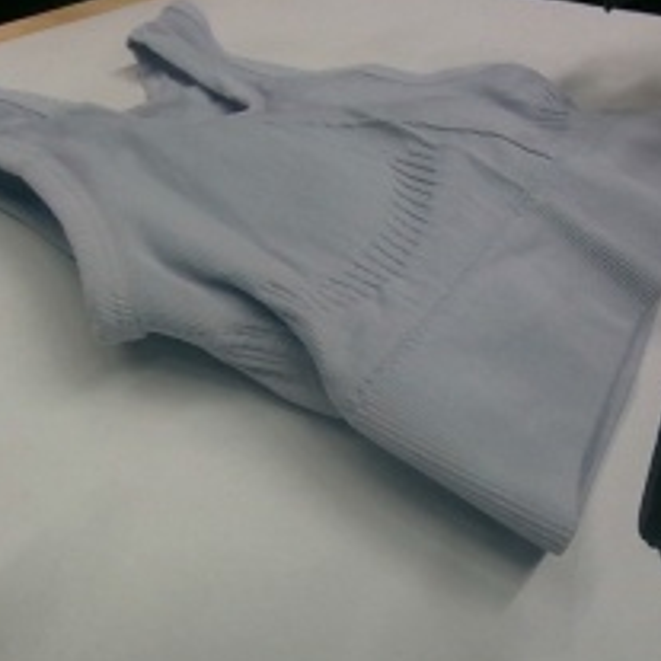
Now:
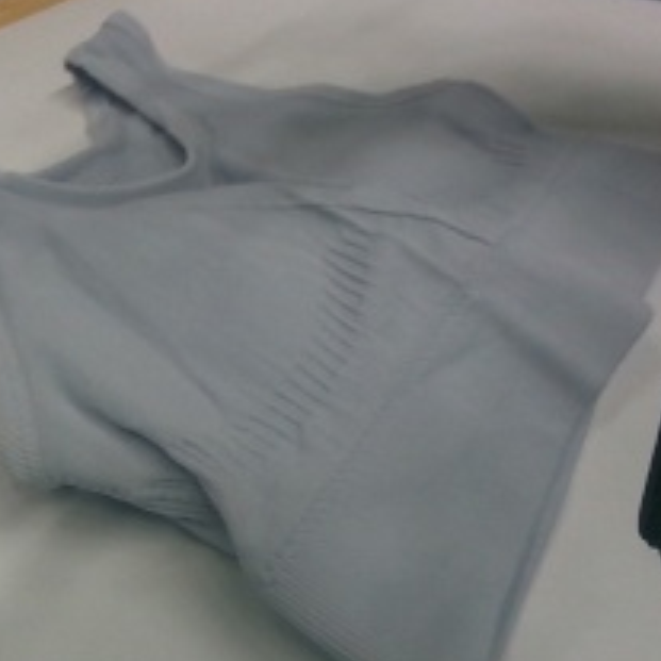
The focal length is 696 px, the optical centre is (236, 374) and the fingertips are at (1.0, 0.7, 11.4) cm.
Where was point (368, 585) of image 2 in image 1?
[457, 414]
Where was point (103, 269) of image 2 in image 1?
[184, 162]
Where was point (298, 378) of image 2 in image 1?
[374, 253]
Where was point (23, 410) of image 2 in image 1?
[113, 259]
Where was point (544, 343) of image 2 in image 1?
[607, 244]
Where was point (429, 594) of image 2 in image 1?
[515, 429]
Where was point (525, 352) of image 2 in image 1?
[588, 252]
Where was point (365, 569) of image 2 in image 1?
[452, 401]
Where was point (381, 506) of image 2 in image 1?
[462, 355]
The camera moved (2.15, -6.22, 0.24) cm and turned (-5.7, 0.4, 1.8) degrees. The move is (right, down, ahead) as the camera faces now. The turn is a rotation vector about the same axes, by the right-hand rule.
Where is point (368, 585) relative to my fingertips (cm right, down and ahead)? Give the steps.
Same point in image 1: (457, 414)
Lens distortion: small
Without the rotation = (457, 414) rotated by (5.7, -0.4, -1.8) degrees = (452, 338)
Shift in y = 338 − 585 = -247 px
Pixels from centre = 338 − 374 = -36 px
Depth = (focal length × move down − pixels from centre × move ahead) / shift = (696 × (-6.22) − (-36) × 0.24) / (-247) = (-4329.12 − (-8.64)) / (-247) = -4320.48 / (-247) = 17.5 cm
Right of the camera = (x − centre x) × depth / focal length = (368 − 236) × 17.5 / 696 = 3.3 cm
Down from the camera = (y − centre y) × depth / focal length = (585 − 374) × 17.5 / 696 = 5.3 cm
Offset = (right, down, depth) − fingertips = (3.3, 5.3, 17.5) − (1.0, 0.7, 11.4) = (2.3, 4.6, 6.1) cm
Is that point where the fingertips would close? no
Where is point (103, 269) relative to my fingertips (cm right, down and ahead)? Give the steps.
Same point in image 1: (184, 162)
Lens distortion: small
Without the rotation = (184, 162) rotated by (5.7, -0.4, -1.8) degrees = (169, 85)
Shift in y = 85 − 269 = -184 px
Pixels from centre = 85 − 374 = -289 px
Depth = (focal length × move down − pixels from centre × move ahead) / shift = (696 × (-6.22) − (-289) × 0.24) / (-184) = (-4329.12 − (-69.36)) / (-184) = -4259.76 / (-184) = 23.2 cm
Right of the camera = (x − centre x) × depth / focal length = (103 − 236) × 23.2 / 696 = -4.4 cm
Down from the camera = (y − centre y) × depth / focal length = (269 − 374) × 23.2 / 696 = -3.5 cm
Offset = (right, down, depth) − fingertips = (-4.4, -3.5, 23.2) − (1.0, 0.7, 11.4) = (-5.4, -4.2, 11.8) cm
Is that point where the fingertips would close? no
